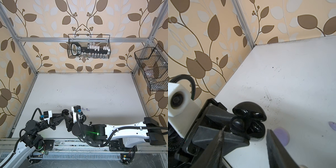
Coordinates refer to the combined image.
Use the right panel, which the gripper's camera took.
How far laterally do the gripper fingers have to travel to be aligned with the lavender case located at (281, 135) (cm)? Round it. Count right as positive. 11
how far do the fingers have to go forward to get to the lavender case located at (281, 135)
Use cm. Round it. 13
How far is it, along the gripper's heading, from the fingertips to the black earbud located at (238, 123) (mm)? 26
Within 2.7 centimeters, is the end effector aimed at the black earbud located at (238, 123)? Yes.
